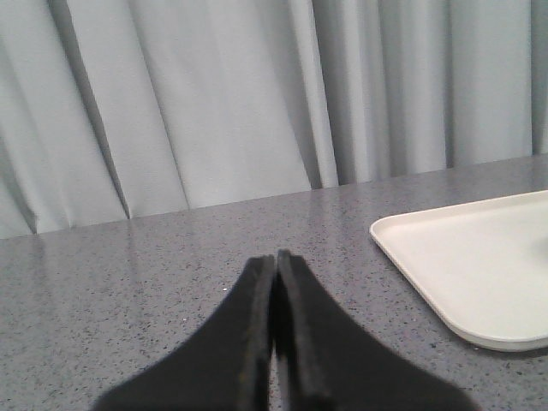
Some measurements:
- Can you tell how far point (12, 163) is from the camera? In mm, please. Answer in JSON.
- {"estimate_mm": 605}
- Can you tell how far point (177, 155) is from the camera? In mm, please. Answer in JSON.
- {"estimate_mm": 625}
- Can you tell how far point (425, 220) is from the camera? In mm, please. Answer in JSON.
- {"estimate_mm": 443}
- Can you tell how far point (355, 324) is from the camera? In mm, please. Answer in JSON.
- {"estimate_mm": 75}
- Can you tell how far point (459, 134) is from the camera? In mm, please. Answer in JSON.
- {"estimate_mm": 681}
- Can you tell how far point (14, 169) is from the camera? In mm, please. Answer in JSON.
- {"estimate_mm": 607}
